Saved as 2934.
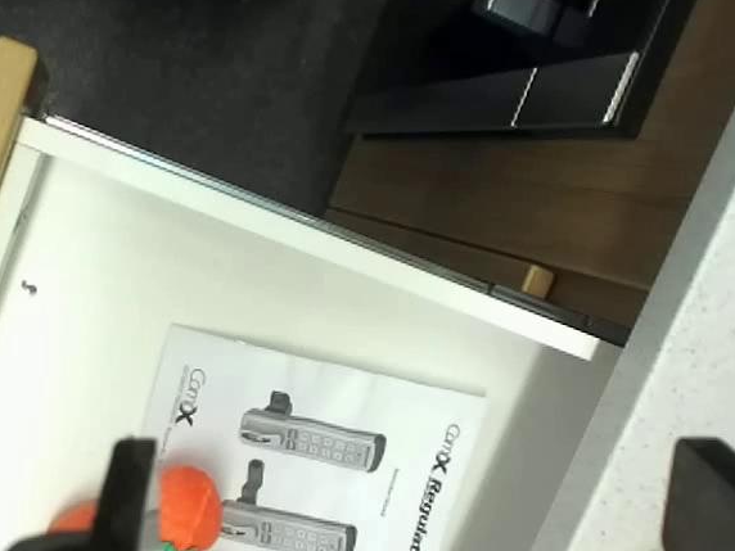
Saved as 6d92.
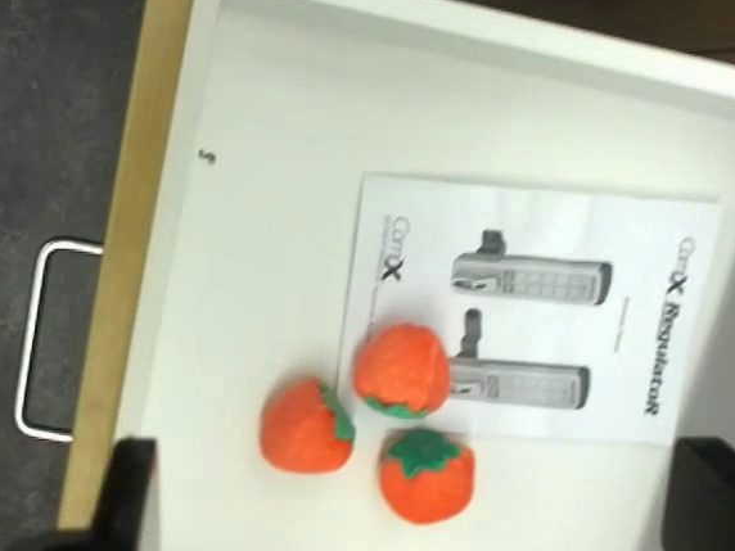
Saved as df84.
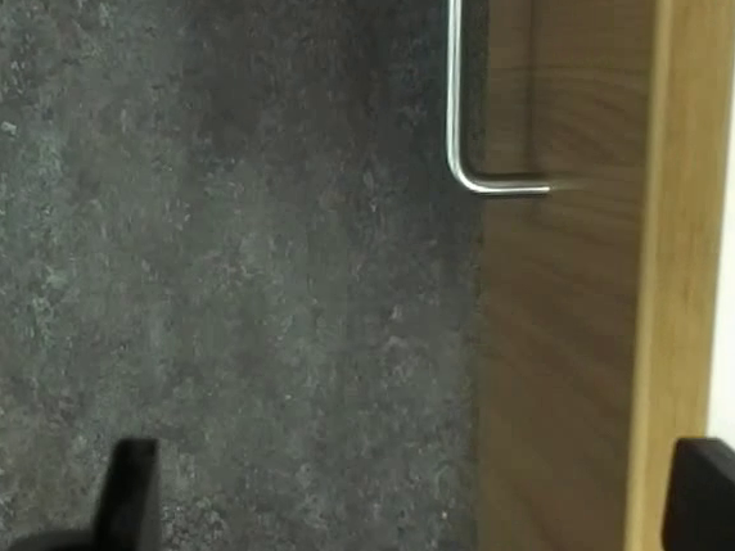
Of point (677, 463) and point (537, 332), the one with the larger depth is point (537, 332).
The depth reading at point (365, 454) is 45.2 inches.
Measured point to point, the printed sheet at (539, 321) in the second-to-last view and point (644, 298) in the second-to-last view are 2.5 inches apart.
